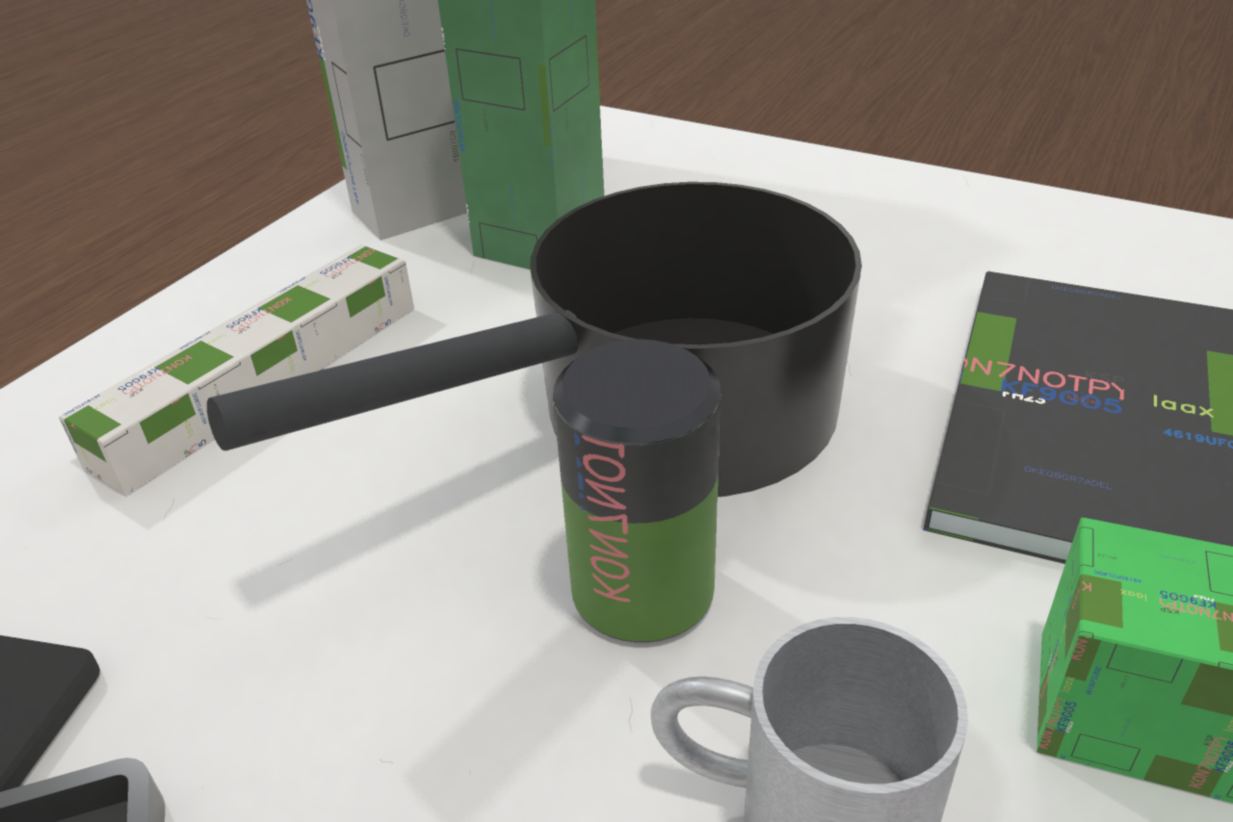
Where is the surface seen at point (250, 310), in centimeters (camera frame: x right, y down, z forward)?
(-21.8, -6.0, 61.8)

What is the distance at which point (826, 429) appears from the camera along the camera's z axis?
0.546 m

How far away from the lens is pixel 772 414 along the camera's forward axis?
1.651 ft

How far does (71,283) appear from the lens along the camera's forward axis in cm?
195.4

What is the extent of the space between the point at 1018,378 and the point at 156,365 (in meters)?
0.479

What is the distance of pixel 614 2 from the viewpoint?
318.3 cm

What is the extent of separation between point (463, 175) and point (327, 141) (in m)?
1.892

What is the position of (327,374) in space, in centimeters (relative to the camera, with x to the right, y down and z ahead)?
(-11.9, -1.5, 42.5)

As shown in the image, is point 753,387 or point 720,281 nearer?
point 753,387

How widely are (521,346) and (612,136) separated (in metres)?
0.463

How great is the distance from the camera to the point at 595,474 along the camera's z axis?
1.305 feet

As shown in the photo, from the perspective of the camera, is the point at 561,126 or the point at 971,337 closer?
the point at 971,337

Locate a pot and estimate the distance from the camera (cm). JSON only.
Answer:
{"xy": [641, 290], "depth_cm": 63.6}

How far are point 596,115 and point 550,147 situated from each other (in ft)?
0.195

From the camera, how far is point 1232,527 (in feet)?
1.570

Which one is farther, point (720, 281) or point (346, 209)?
point (346, 209)

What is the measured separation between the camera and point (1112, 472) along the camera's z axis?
0.511 meters

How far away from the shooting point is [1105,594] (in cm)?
37.6

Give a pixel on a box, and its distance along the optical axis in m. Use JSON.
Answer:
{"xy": [232, 359], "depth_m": 0.578}
